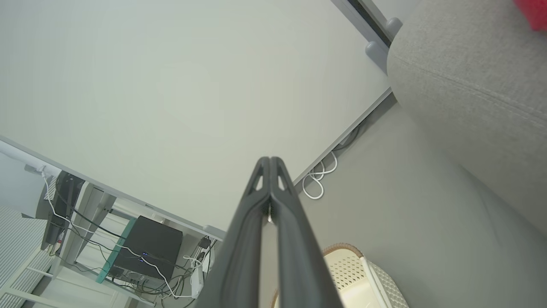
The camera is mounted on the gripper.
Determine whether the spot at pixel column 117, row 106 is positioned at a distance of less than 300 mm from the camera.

No

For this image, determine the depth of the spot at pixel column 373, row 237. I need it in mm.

552

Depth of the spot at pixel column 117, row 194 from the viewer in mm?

823

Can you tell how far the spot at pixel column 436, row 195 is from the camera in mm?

479

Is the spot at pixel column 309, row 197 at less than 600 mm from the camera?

No

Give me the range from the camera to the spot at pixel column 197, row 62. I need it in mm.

590

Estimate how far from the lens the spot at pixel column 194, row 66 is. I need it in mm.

594

